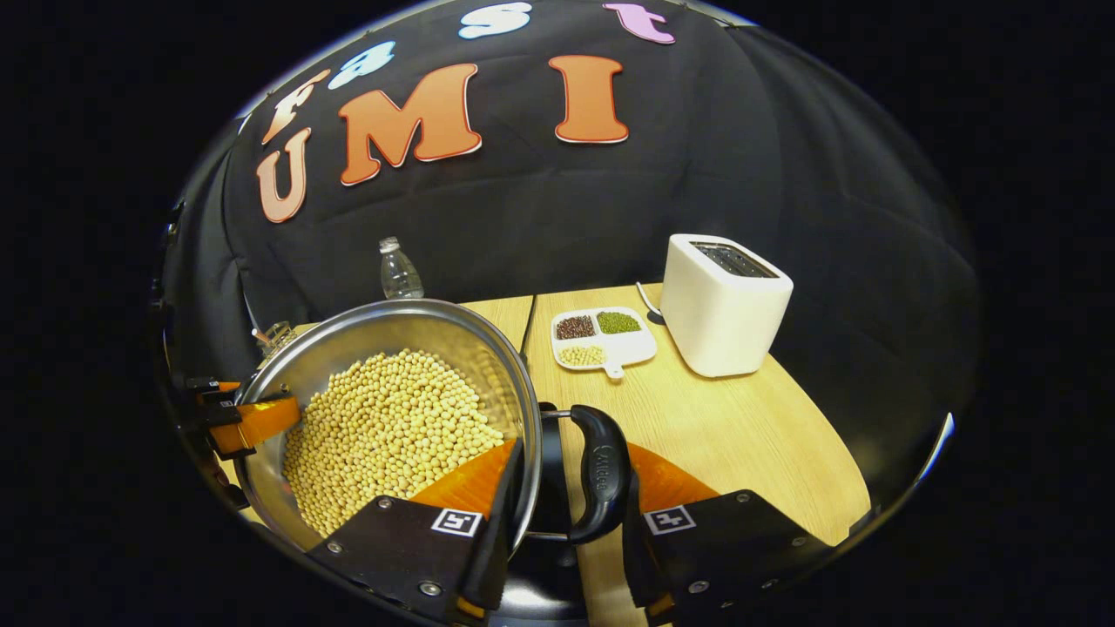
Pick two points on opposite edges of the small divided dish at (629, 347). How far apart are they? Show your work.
Real size ≈ 16.5 cm
Edges: (552, 347), (655, 340)
Size in the image = √((655 - 552)² + (347 - 340)²) = 103 px
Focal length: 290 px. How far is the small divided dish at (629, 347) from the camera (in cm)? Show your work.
Distance = focal length × real size / size in the image = 290 × 16.5 / 103 = 46.5 cm
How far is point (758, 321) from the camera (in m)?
0.288
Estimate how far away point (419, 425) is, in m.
0.185
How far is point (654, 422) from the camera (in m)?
0.318
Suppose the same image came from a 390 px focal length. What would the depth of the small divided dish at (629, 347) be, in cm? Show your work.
Distance = focal length × real size / size in the image = 390 × 16.5 / 103 = 62.5 cm
